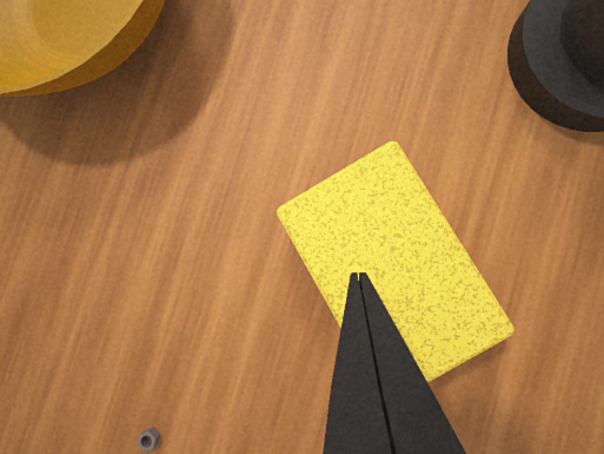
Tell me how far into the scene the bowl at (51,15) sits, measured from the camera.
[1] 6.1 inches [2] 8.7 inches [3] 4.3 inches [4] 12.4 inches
2

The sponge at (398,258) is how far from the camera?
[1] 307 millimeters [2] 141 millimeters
2

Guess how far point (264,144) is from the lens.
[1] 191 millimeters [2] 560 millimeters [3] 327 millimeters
1

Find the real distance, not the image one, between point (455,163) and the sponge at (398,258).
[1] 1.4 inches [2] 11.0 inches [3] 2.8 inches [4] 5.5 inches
3

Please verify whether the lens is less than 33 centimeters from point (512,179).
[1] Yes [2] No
1

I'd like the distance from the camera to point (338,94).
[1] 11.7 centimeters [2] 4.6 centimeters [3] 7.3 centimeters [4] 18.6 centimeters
4

